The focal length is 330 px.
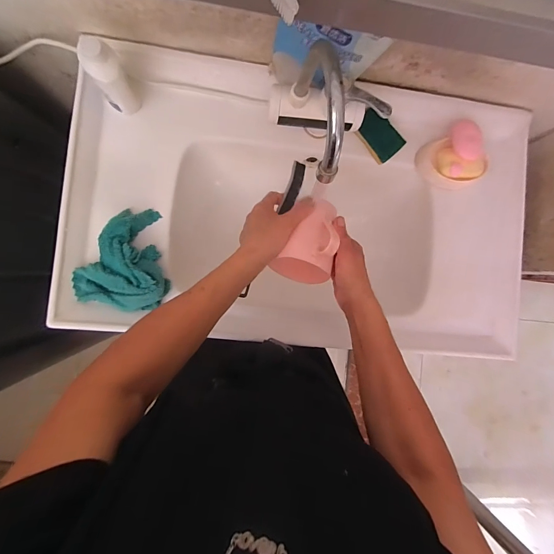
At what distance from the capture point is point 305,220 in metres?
0.453

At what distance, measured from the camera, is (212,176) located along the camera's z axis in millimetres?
638

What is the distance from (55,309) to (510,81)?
2.693ft

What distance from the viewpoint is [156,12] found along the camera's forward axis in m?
0.446

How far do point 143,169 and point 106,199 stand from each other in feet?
0.264

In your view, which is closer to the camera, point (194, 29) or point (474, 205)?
point (194, 29)

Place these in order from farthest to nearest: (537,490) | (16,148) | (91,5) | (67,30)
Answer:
(537,490), (16,148), (67,30), (91,5)

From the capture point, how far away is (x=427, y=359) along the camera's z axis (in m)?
1.450

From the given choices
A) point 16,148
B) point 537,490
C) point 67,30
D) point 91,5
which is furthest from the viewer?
point 537,490

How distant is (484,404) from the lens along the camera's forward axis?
56.80 inches

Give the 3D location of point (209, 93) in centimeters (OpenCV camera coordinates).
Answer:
(-11.8, -32.3, 55.6)

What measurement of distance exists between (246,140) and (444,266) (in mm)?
453

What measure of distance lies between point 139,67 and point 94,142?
142 mm

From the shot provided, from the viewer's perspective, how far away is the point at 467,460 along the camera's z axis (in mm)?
1413

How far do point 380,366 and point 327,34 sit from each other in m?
0.441

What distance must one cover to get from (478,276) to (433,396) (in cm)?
99.1

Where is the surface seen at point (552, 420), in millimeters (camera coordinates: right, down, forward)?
(1201, 617, 1475)

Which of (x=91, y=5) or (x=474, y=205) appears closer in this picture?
(x=91, y=5)

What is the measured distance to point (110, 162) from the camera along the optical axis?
546mm

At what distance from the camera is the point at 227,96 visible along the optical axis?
57.2 cm

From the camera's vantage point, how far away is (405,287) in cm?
66.5

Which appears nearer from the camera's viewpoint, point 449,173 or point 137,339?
point 137,339

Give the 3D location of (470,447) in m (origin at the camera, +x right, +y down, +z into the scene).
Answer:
(0.803, 0.698, 1.413)
